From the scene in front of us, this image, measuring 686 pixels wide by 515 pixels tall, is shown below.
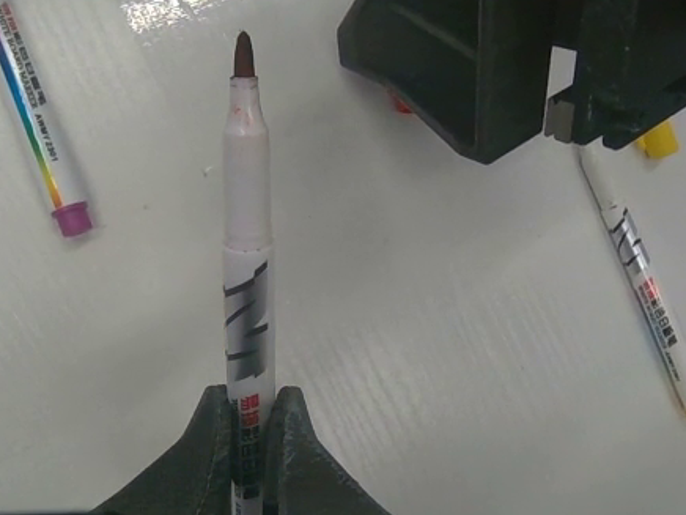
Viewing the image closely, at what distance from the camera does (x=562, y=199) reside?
0.806 feet

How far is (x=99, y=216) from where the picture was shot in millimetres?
178

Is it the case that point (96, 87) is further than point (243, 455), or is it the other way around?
point (96, 87)

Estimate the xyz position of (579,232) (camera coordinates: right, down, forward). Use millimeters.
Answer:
(92, -9, 248)

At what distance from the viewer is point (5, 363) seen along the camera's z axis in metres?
0.165

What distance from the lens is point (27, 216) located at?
170 mm

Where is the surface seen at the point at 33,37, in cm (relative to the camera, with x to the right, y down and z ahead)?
(-9.0, -6.4, 17.4)

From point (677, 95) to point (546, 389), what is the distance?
129 mm

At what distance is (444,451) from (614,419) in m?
0.079

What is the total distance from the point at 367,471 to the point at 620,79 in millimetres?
143

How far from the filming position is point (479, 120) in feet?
0.463

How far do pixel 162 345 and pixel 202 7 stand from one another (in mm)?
107

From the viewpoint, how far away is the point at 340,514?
7.7cm

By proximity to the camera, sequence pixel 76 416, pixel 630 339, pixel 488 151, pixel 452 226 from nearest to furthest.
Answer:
pixel 488 151
pixel 76 416
pixel 452 226
pixel 630 339

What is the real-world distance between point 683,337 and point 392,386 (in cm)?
12.9

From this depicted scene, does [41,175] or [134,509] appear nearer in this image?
[134,509]

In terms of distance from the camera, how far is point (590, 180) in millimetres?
249

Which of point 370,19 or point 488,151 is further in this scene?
point 370,19

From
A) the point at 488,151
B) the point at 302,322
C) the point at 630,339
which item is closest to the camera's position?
the point at 488,151

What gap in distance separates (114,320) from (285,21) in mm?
112

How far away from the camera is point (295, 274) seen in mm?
201

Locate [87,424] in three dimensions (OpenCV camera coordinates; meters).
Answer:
(-0.075, 0.049, 0.172)

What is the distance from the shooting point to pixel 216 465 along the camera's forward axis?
3.68 inches
